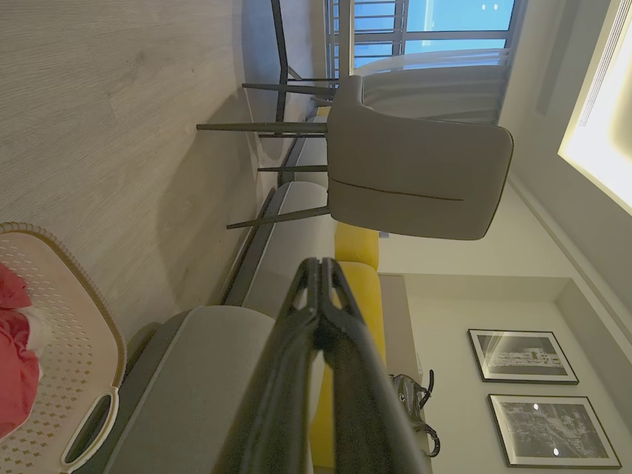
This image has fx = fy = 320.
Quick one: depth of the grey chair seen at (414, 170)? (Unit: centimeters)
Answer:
92.7
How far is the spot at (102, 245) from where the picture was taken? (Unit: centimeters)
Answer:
63.1
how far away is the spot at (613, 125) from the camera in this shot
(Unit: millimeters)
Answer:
2186
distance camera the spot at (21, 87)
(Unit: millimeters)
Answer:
462
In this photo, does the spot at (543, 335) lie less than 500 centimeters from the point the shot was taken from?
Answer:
yep
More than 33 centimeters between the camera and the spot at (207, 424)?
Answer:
yep
